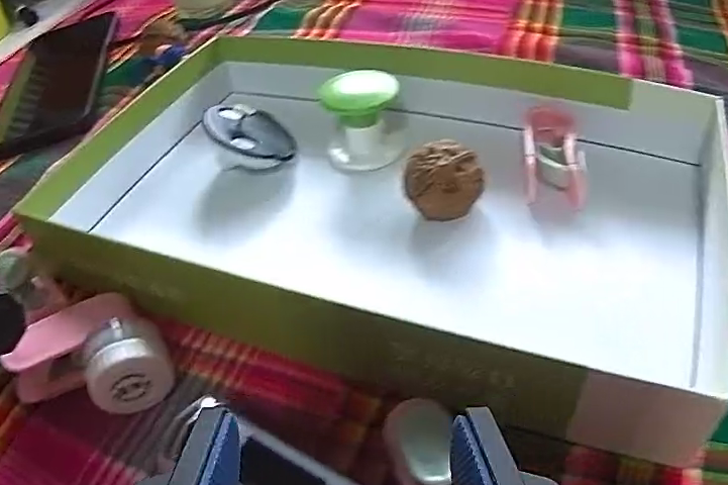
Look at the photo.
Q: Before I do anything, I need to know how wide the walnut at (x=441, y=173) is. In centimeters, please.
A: It's about 2.9 centimeters across.
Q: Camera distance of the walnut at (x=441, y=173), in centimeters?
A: Close to 21.4 centimeters.
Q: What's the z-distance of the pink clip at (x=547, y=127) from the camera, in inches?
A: Close to 9.2 inches.
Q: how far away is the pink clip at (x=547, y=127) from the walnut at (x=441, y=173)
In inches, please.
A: approx 2.2 inches
